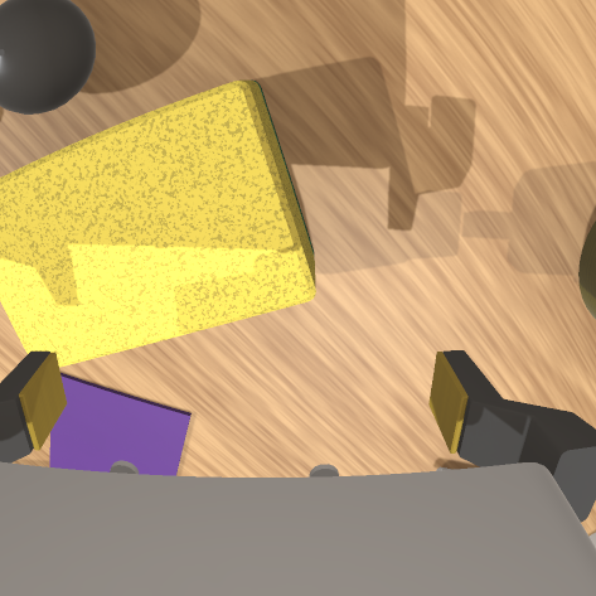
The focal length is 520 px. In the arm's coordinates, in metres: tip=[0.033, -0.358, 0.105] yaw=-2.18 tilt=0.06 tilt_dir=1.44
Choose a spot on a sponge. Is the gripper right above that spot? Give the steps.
Sponge: at (146, 229)
Going straight down, the gripper lands at: (262, 284)
Error right in the image ≈ -0.032 m
Error up in the image ≈ 0.034 m
Image right, in the arm's axes = (cos(yaw), sin(yaw)) = (cos(-2.18), sin(-2.18)) = (-0.572, -0.820)
Image up, in the arm's axes = (-sin(yaw), cos(yaw)) = (0.820, -0.572)
Move = error right × image right + error up × image up = -0.032 × (-0.572, -0.820) + 0.034 × (0.820, -0.572) = (0.046, 0.007) m
Goal = tip + move = (0.033, -0.358) + (0.046, 0.007) = (0.079, -0.351) m
Length of the move = √(0.046² + 0.007²) = 0.047 m
Lined up (within 0.02 m)? 0.047 ≥ 0.02, so no
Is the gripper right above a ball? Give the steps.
Ball: at (34, 53)
Going straight down, the gripper lands at: (262, 284)
Error right in the image ≈ -0.065 m
Error up in the image ≈ 0.091 m
Image right, in the arm's axes = (cos(yaw), sin(yaw)) = (cos(-2.18), sin(-2.18)) = (-0.572, -0.820)
Image up, in the arm's axes = (-sin(yaw), cos(yaw)) = (0.820, -0.572)
Move = error right × image right + error up × image up = -0.065 × (-0.572, -0.820) + 0.091 × (0.820, -0.572) = (0.112, 0.001) m
Goal = tip + move = (0.033, -0.358) + (0.112, 0.001) = (0.145, -0.357) m
Length of the move = √(0.112² + 0.001²) = 0.112 m
Lined up (within 0.02 m)? 0.112 ≥ 0.02, so no
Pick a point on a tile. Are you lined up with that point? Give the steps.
Tile: at (116, 431)
Going straight down, the gripper lands at: (262, 284)
Error right in the image ≈ -0.072 m
Error up in the image ≈ -0.076 m
Image right, in the arm's axes = (cos(yaw), sin(yaw)) = (cos(-2.18), sin(-2.18)) = (-0.572, -0.820)
Image up, in the arm's axes = (-sin(yaw), cos(yaw)) = (0.820, -0.572)
Move = error right × image right + error up × image up = -0.072 × (-0.572, -0.820) + (-0.076) × (0.820, -0.572) = (-0.021, 0.103) m
Goal = tip + move = (0.033, -0.358) + (-0.021, 0.103) = (0.012, -0.255) m
Length of the move = √((-0.021)² + 0.103²) = 0.105 m
Lined up (within 0.02 m)? 0.105 ≥ 0.02, so no
